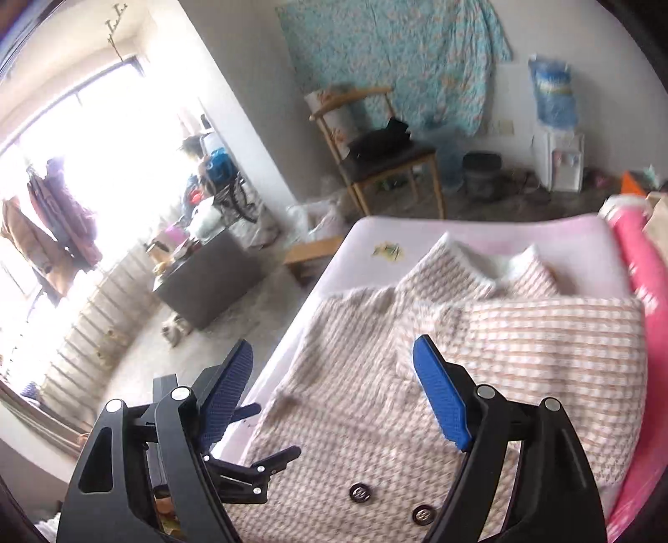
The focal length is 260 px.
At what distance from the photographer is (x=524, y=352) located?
22.1 centimetres

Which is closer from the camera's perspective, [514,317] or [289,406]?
[514,317]

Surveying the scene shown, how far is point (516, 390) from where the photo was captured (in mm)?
207

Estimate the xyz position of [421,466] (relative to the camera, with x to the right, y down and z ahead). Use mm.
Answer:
(92, 192, 197)

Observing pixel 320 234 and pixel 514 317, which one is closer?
pixel 514 317

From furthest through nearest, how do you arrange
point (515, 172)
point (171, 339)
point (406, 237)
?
point (171, 339) > point (515, 172) > point (406, 237)

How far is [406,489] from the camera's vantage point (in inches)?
7.20

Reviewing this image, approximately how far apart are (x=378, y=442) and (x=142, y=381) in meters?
1.883

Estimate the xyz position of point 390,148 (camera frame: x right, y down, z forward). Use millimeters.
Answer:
(267, -581, 1047)

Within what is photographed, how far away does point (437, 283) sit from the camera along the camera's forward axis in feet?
1.145

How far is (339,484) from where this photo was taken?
0.709 ft

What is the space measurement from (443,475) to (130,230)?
261.4cm

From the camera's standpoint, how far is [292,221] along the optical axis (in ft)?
5.012

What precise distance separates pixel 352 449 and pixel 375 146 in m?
1.125

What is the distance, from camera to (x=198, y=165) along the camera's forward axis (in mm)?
1582

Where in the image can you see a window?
(62, 146)

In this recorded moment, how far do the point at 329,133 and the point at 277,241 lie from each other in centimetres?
88.6

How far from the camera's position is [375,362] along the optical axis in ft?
1.040
